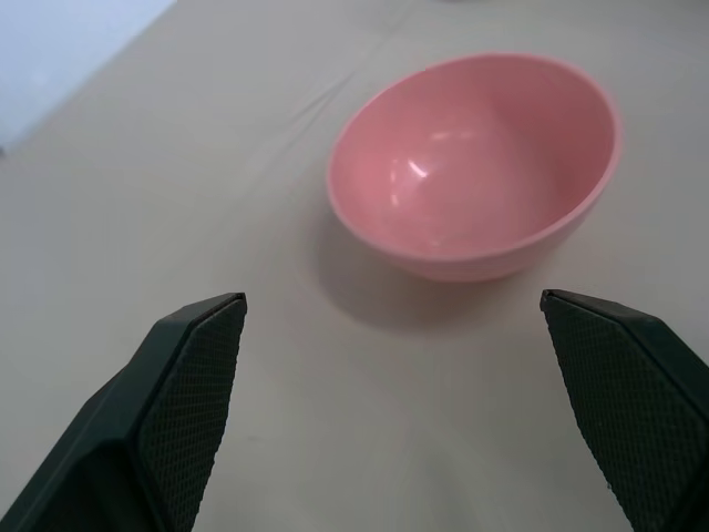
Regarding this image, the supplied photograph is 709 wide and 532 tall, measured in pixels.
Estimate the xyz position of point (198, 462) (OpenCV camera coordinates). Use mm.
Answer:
(-26, 33, 72)

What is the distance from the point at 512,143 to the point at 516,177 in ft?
0.070

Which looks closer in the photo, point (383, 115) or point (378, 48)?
point (383, 115)

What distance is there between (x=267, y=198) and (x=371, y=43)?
0.597 feet

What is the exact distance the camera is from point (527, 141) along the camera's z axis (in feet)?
0.797

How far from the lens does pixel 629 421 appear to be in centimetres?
7.1

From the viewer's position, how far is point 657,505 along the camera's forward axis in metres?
0.064

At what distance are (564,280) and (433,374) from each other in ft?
0.250

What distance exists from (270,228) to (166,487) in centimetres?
25.4

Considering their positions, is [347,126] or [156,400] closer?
[156,400]

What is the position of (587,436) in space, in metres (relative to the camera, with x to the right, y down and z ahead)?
(0.045, 0.032, 0.083)

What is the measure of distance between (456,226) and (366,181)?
0.057 metres

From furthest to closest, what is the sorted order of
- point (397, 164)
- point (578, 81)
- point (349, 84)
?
point (349, 84) → point (397, 164) → point (578, 81)

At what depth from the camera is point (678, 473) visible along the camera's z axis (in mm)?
61

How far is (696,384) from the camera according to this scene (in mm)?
61

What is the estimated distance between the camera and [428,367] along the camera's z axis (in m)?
0.209

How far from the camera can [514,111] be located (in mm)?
243

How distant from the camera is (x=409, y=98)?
253 millimetres

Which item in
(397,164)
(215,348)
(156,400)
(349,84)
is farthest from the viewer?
(349,84)

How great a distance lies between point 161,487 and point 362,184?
20.6cm

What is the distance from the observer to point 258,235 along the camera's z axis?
307mm

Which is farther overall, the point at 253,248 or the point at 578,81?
the point at 253,248

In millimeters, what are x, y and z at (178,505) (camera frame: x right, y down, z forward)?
(-27, 36, 65)
